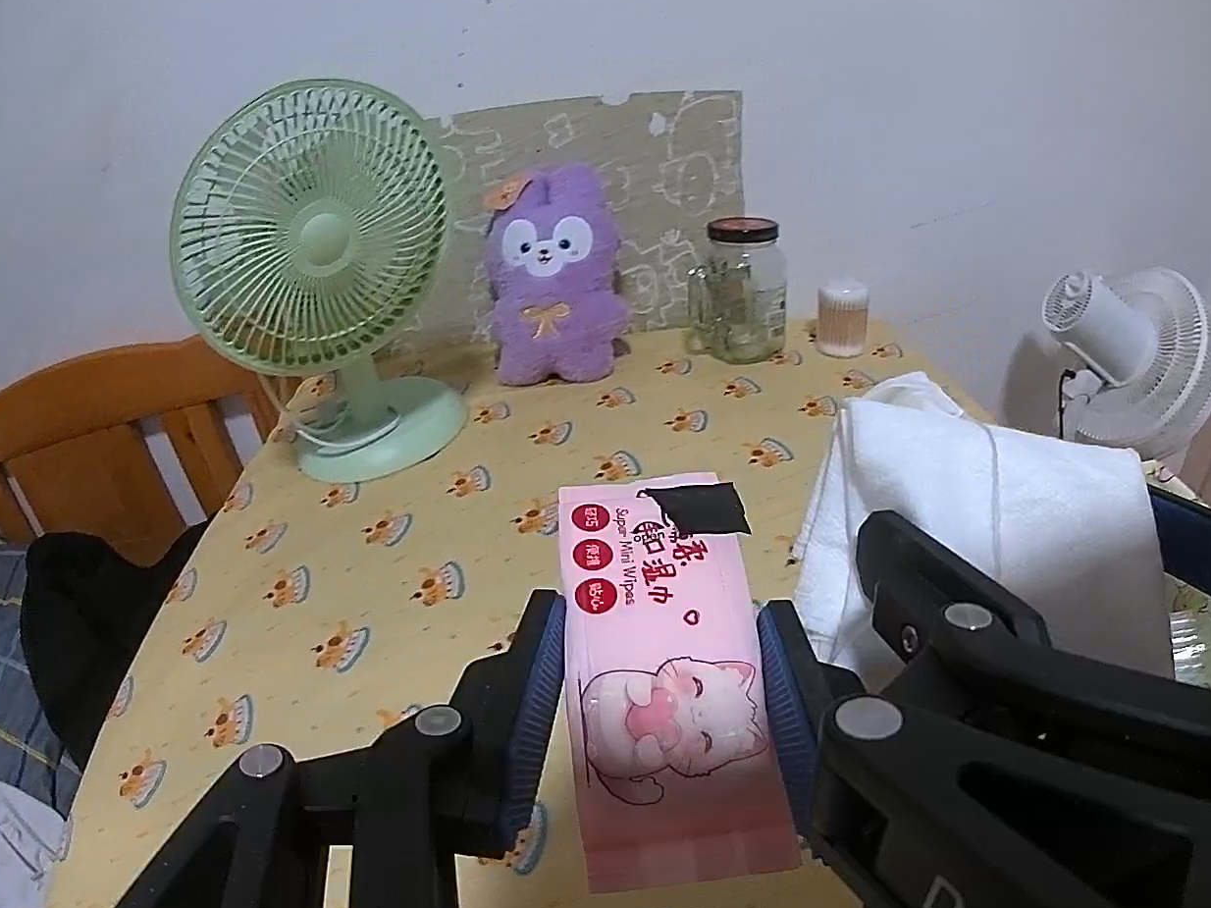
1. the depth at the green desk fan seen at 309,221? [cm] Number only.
32.8
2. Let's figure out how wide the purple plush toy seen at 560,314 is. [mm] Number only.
124
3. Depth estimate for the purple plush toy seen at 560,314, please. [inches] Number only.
22.4
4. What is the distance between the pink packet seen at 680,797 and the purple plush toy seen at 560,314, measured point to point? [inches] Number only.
20.5
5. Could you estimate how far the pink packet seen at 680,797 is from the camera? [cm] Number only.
9.7
